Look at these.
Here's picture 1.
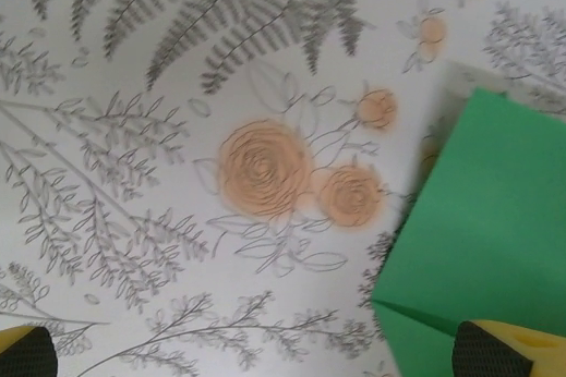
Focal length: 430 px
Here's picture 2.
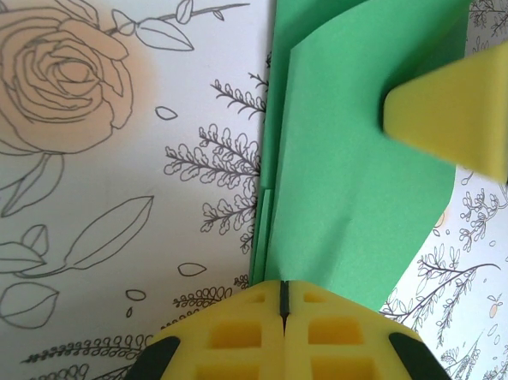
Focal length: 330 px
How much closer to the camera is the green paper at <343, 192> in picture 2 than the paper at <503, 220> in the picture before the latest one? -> 3.7 inches
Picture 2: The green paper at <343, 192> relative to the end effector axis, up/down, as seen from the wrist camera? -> 0.9 inches up
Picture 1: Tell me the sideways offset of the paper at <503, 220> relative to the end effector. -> 4.6 inches right
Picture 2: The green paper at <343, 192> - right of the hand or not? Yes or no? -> yes
